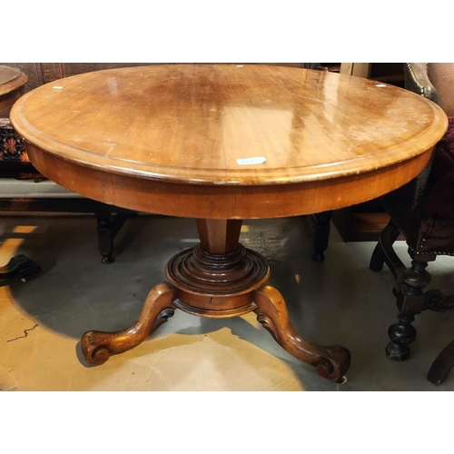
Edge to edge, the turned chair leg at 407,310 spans 0.07m.
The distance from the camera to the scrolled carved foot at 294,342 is 1.96m.
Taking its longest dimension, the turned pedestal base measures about 0.74m.
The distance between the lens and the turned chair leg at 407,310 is 2.02m.
